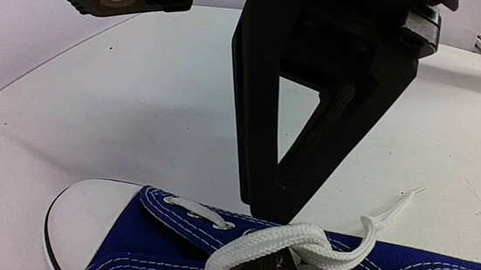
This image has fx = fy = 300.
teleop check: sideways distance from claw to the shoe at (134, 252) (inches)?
2.3 in left, approximately.
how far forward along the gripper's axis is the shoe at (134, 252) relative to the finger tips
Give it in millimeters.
Looks like 8 mm.
